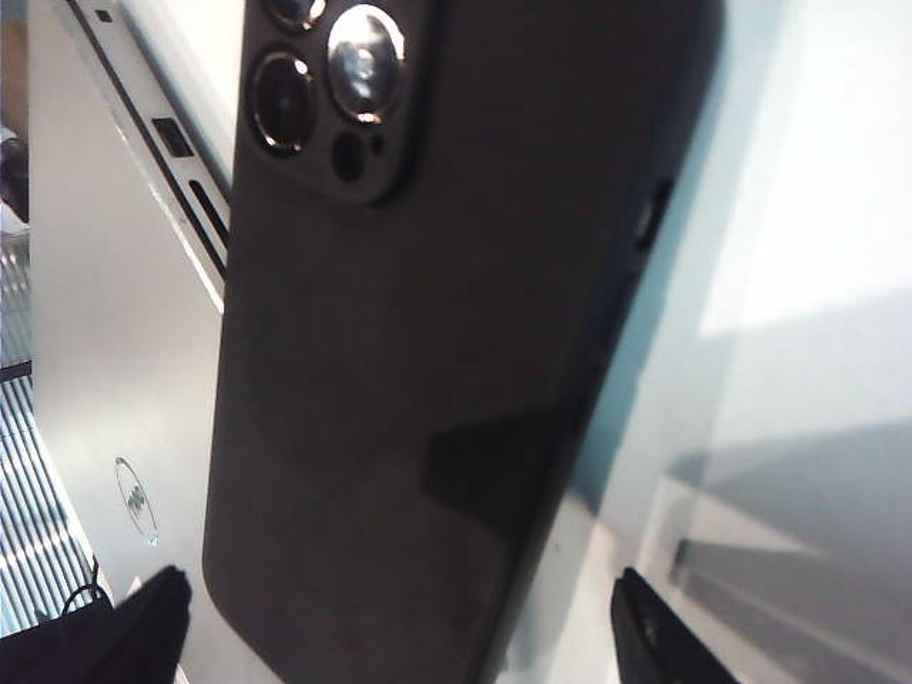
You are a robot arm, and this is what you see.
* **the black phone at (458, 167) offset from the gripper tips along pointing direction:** 1.3 in
